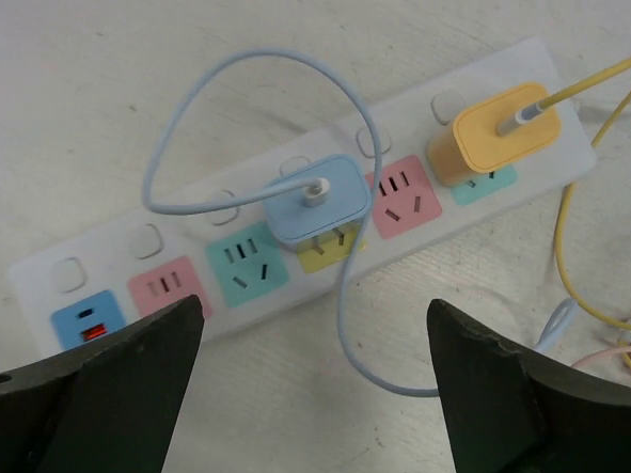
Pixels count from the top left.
Prompt: In this picture, how far from the camera is the power strip at [109, 277]?
(a) 385 mm (b) 206 mm
Response: b

Prompt: how much further forward from the gripper tips to the yellow charger at [470, 150]
(a) 45 mm (b) 31 mm (c) 66 mm
Response: c

Prompt: Lateral shift needed to align the end effector with the power strip at [109, 277]?
(a) right by 104 mm (b) left by 104 mm
Response: b

Prompt: Need to know: does aligning with the yellow charger at [470, 150] require a leftward move of the jaws?
(a) Yes (b) No
Response: b

